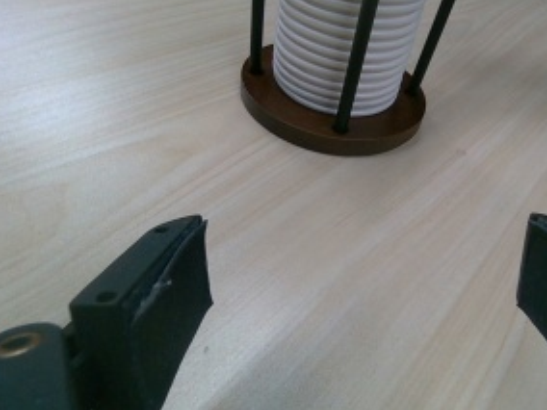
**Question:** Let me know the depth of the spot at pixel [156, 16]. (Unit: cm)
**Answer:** 29.2cm

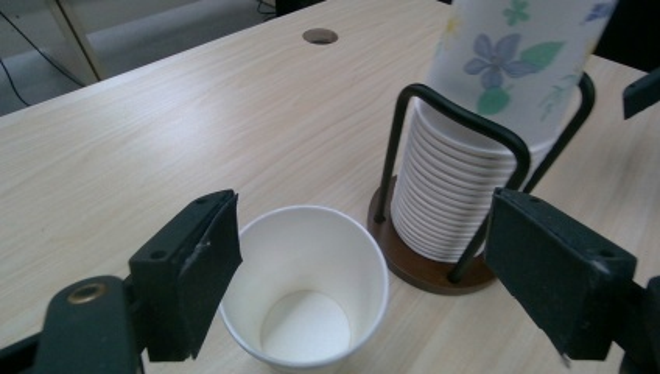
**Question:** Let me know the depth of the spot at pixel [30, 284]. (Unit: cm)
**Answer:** 21.6cm

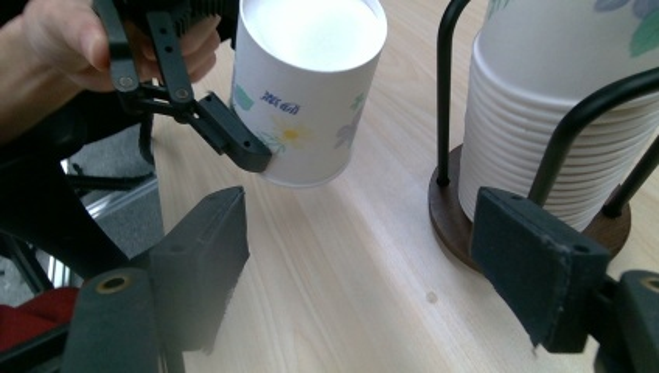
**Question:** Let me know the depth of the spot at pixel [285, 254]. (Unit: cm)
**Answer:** 23.3cm

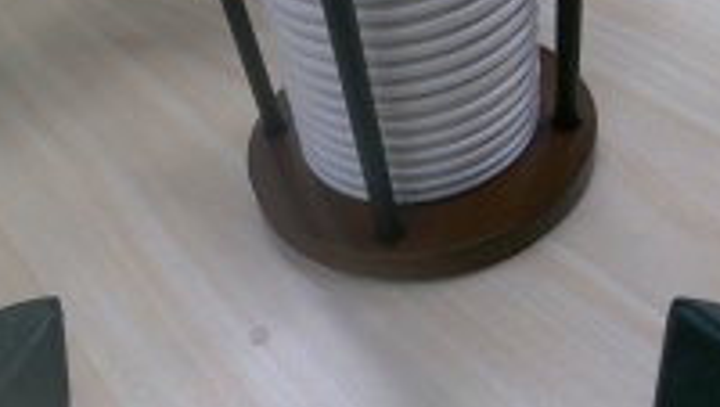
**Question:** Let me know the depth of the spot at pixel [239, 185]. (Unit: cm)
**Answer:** 26.2cm

